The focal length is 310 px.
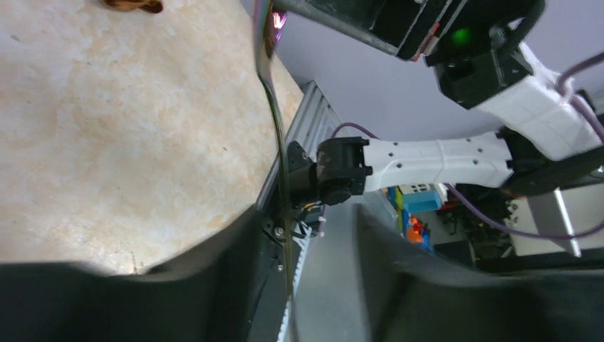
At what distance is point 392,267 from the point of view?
0.074 metres

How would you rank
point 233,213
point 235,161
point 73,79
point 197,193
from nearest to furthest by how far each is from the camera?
point 73,79 → point 197,193 → point 233,213 → point 235,161

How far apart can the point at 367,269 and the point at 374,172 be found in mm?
340

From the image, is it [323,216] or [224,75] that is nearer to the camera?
[224,75]

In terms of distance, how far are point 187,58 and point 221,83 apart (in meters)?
0.060

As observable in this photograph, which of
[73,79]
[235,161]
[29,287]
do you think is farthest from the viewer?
[235,161]

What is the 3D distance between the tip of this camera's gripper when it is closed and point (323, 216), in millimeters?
444

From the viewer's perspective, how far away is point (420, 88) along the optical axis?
684mm

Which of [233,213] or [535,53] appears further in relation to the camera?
[535,53]

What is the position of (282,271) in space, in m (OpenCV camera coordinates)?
(-0.036, 0.148, 0.455)

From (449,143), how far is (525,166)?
0.317ft

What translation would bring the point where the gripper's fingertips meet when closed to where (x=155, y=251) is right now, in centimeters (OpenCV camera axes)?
(-15.7, 6.4, 16.8)

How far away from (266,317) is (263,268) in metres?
0.063

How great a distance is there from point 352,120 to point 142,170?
1.820 ft

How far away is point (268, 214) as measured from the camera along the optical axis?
0.463 metres

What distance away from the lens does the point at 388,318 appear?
0.224ft

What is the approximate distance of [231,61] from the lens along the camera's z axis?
1.650 ft

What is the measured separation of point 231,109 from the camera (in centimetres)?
47.1

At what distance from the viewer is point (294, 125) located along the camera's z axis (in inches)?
23.81

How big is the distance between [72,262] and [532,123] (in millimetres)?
460

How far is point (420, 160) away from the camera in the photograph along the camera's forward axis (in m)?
0.418

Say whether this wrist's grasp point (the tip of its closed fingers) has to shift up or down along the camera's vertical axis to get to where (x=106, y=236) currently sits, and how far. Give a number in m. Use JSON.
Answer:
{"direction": "down", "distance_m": 0.041}

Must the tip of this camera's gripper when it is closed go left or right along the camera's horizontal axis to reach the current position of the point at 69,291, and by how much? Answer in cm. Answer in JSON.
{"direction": "left", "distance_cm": 2.5}

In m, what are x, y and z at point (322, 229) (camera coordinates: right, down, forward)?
(0.028, 0.108, 0.577)

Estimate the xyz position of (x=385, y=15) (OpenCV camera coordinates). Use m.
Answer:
(0.035, -0.069, 0.136)

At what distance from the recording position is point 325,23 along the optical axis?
111mm

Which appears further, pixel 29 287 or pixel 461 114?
pixel 461 114
